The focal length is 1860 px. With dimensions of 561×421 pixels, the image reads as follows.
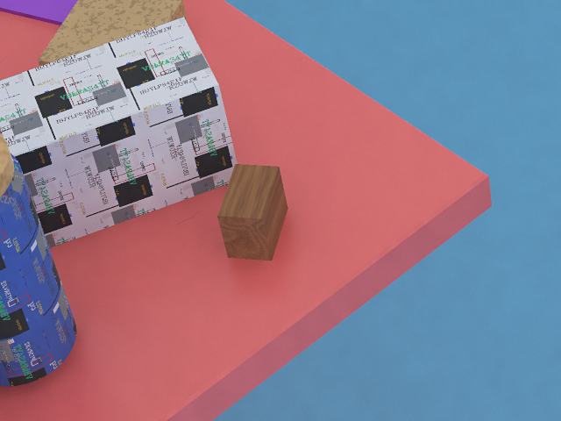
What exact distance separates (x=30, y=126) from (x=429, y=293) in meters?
0.860

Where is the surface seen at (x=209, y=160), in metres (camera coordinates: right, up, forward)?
(-0.043, 0.030, 1.117)

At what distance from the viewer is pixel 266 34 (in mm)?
1228

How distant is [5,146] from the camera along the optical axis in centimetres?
96.4

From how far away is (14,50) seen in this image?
125.5 centimetres

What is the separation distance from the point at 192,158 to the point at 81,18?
0.570 ft

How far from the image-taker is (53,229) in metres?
1.111

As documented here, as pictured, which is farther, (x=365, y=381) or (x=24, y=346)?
(x=365, y=381)

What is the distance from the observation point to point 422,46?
2.134m

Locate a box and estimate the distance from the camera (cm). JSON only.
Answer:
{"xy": [117, 131], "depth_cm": 107.7}

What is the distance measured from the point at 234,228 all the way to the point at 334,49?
110.1 centimetres

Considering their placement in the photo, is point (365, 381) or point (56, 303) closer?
point (56, 303)

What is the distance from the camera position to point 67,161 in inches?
42.52

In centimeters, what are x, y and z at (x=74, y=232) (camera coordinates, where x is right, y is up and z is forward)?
(-12.4, -1.3, 111.9)

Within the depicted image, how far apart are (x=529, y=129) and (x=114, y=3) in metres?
0.866

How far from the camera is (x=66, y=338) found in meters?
1.046

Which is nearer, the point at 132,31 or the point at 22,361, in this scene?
the point at 22,361

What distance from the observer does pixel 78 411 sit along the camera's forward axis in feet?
3.381
